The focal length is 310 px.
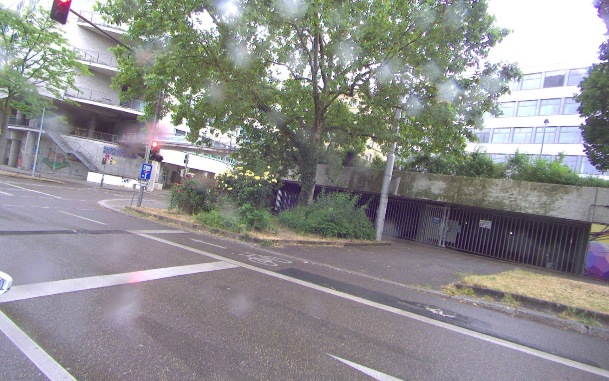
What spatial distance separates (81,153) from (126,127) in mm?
7865

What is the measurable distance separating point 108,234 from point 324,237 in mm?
7410

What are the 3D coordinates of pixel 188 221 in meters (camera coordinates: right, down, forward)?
(-4.40, 0.79, 11.73)

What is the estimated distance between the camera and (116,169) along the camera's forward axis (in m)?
38.0

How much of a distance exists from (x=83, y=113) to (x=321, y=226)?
44.6m

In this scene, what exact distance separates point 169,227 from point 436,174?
14811mm

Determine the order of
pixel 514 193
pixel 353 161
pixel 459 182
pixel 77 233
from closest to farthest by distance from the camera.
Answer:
1. pixel 77 233
2. pixel 514 193
3. pixel 459 182
4. pixel 353 161

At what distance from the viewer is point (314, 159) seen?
1617 centimetres

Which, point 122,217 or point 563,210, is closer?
point 122,217

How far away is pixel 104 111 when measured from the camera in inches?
1539

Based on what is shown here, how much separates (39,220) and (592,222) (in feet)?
67.5

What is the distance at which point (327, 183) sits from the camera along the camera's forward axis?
75.9 ft

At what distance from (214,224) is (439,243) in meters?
13.8

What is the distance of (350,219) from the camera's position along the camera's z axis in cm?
1375

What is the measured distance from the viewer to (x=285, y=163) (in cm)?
1740

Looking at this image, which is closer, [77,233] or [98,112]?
[77,233]

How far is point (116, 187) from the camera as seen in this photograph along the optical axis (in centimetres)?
3421

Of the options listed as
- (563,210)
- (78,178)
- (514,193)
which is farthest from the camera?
(78,178)

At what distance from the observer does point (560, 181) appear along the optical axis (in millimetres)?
14902

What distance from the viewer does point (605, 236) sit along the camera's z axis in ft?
44.2

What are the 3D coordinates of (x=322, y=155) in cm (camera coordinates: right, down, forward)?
(103, -267, 2003)

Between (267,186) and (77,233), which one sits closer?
(77,233)

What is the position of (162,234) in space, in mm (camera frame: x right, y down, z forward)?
(-4221, 990, 9197)
